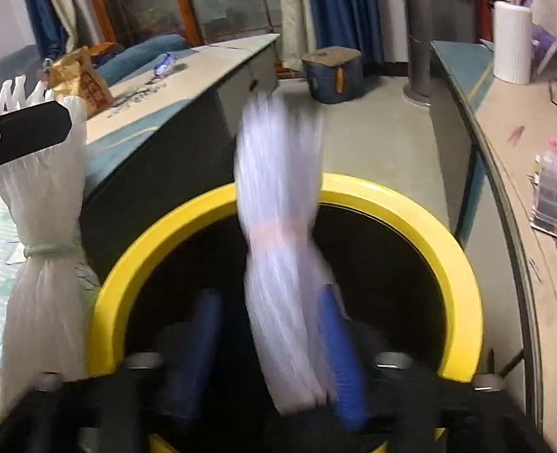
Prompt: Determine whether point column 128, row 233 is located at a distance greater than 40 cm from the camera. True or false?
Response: True.

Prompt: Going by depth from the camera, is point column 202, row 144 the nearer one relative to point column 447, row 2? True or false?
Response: True.

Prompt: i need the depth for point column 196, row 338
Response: Somewhere near 8.7 cm.

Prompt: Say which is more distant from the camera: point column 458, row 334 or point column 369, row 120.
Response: Farther: point column 369, row 120

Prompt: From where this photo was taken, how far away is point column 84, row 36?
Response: Looks like 208.6 cm.

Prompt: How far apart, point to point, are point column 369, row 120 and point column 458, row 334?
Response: Estimated: 142.7 cm.

